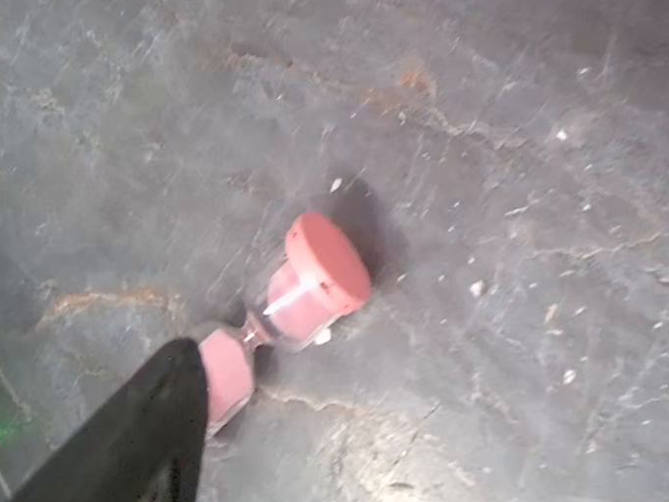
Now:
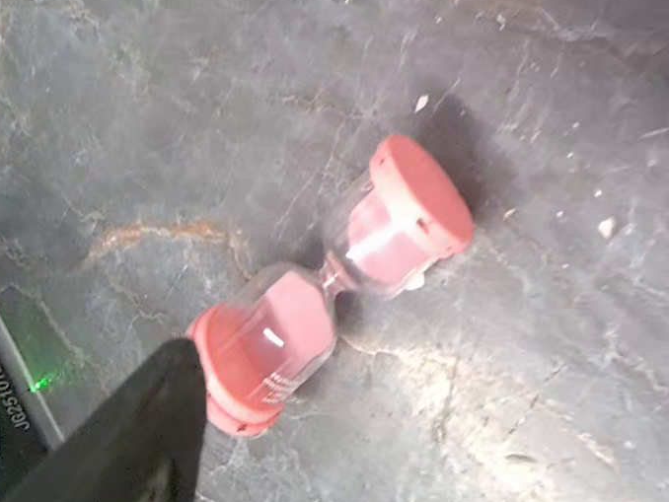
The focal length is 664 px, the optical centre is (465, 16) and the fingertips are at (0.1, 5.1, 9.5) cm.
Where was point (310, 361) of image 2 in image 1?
[231, 406]
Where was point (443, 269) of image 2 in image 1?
[345, 326]
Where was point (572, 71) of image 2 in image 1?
[455, 160]
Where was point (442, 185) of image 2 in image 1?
[346, 254]
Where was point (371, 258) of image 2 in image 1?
[284, 316]
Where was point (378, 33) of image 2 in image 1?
[303, 125]
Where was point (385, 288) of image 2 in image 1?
[296, 342]
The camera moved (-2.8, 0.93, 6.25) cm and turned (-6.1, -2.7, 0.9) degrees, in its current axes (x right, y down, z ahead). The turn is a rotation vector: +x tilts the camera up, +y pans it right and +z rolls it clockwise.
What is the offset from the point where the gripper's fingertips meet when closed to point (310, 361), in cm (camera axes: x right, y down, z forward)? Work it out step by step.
In image 1: (231, 406)
Lens distortion: small, but non-square pixels can throw off triangulation
Depth by eye ≈ 23.5 cm
Right of the camera ≈ -5.5 cm
Down from the camera ≈ 11.4 cm
Offset = (right, down, depth) - fingertips = (-5.5, 11.4, 23.5) - (0.1, 5.1, 9.5) = (-5.6, 6.3, 14.0) cm
Is that point where the fingertips would close? no
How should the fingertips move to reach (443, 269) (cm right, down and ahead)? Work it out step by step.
In image 1: (345, 326)
Lens distortion: small
With the camera's turn undone = (345, 326) rotated by (6.1, 2.7, -0.9) degrees = (386, 243)
Parallax in x = 386 - 443 = -57 px
Pixels from centre = 386 - 465 = -79 px
Depth = (focal length * move right - pixels from centre * move ahead) / parallax = (664 * (-2.8) - (-79) * 6.25) / (-57) = (-1859.2 - (-493.75)) / (-57) = -1365.45 / (-57) = 24.0 cm
Right of the camera ≈ -0.8 cm
Down from the camera ≈ 8.5 cm
Offset = (right, down, depth) - fingertips = (-0.8, 8.5, 24.0) - (0.1, 5.1, 9.5) = (-0.9, 3.4, 14.5) cm
Is that point where the fingertips would close? no
